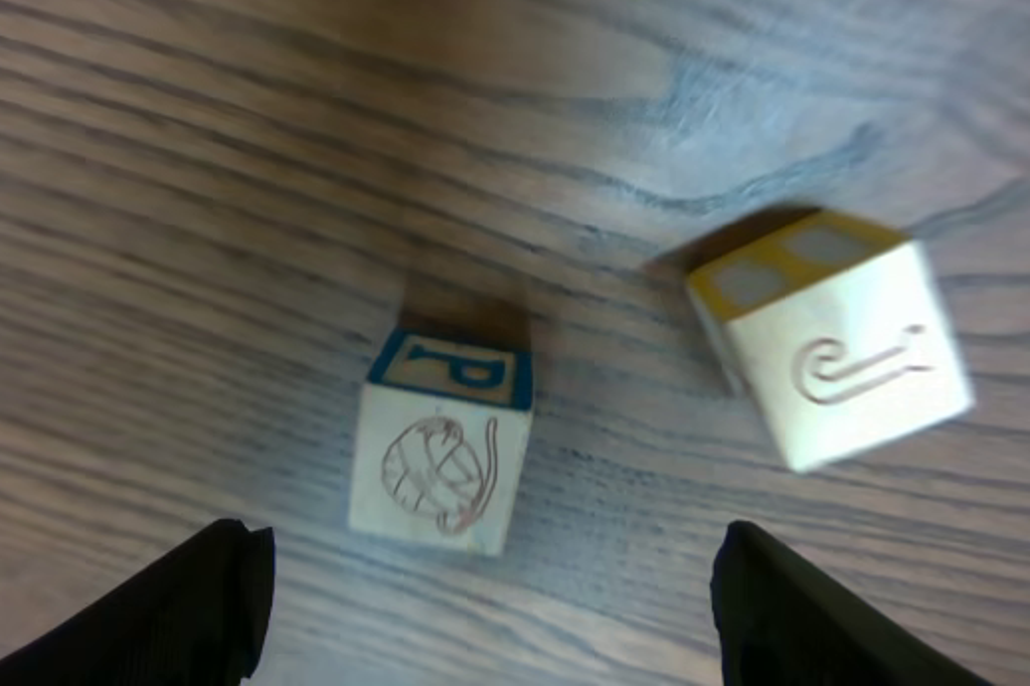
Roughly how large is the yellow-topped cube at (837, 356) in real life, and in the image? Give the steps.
Actual span ≈ 4.1 cm
Edge pixels: (788, 226), (872, 445)
Span in the image = √((872 - 788)² + (445 - 226)²) = 235 px
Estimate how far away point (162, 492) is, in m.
0.16
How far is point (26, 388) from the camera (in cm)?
15.0
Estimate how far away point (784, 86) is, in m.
0.11
